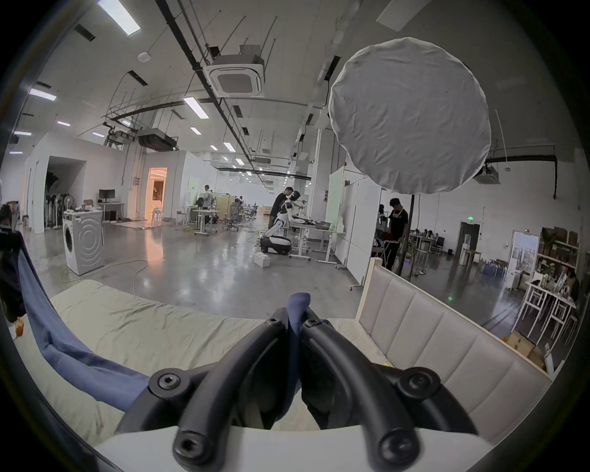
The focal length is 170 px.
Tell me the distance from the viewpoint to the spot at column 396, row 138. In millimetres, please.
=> 672 millimetres
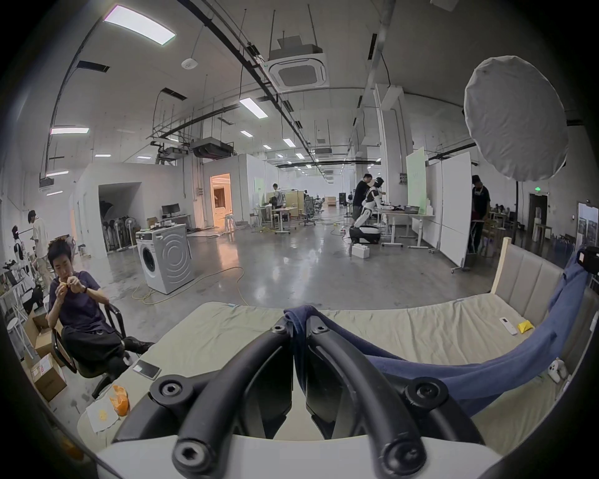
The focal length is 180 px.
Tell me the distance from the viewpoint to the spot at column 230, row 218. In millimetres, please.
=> 6137 millimetres
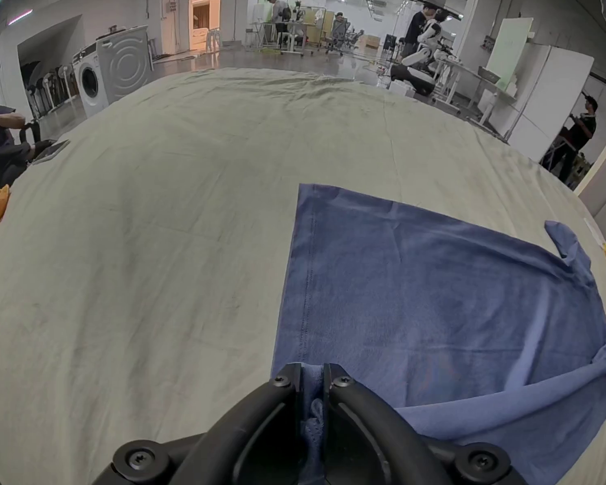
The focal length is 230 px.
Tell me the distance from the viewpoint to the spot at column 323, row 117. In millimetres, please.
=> 386 millimetres
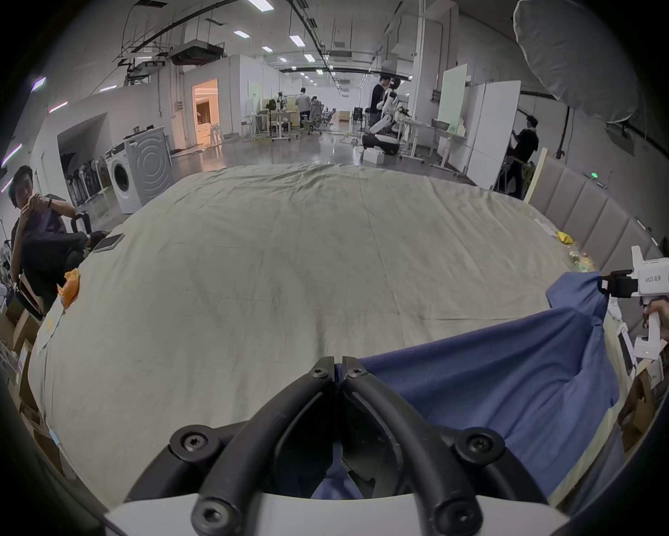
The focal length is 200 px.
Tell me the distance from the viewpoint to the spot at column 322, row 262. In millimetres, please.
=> 342 millimetres
